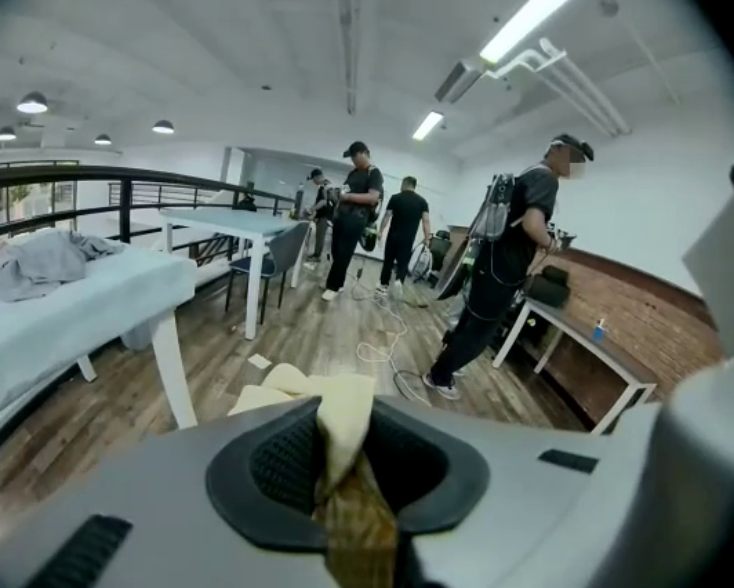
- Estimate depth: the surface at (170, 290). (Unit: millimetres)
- 341 mm.
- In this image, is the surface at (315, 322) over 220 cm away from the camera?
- No.
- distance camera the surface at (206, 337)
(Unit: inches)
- 42.2 in.
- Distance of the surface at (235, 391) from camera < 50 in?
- Yes.
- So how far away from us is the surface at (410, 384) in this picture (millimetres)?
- 1323 mm.
